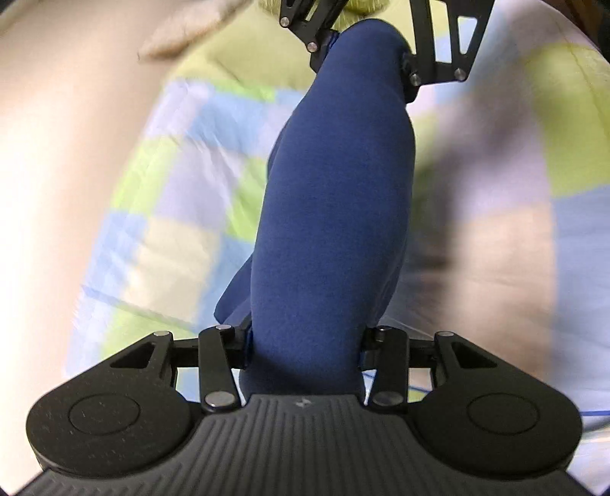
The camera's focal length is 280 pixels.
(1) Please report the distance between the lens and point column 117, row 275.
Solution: Close to 426 millimeters.
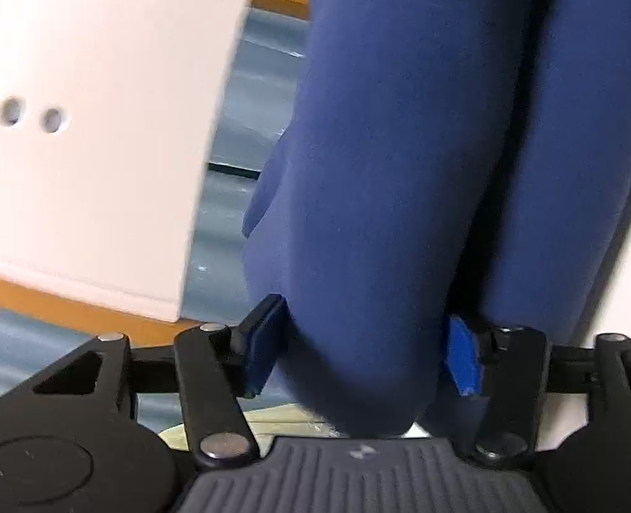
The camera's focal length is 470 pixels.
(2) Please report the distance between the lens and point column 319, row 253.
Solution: Close to 132 millimeters.
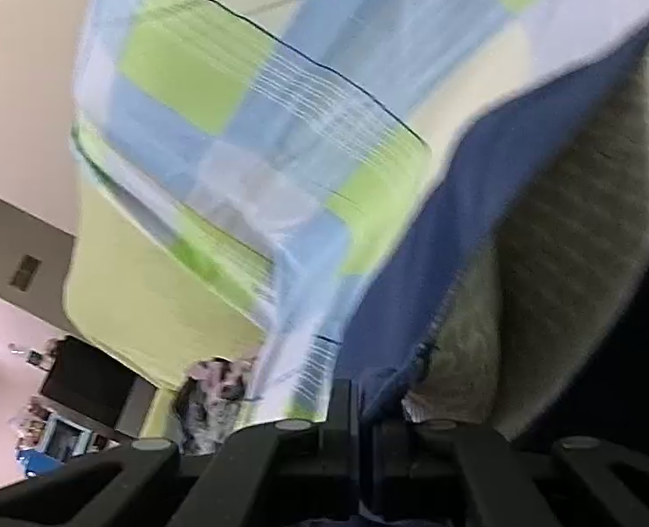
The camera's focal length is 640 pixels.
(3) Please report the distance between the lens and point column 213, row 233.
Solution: Close to 862 millimeters.
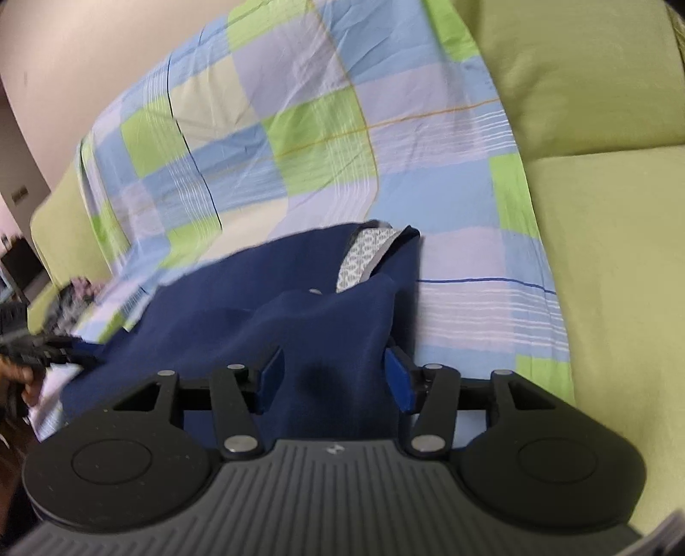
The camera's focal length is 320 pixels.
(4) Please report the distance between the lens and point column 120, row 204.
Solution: Close to 662 millimeters.
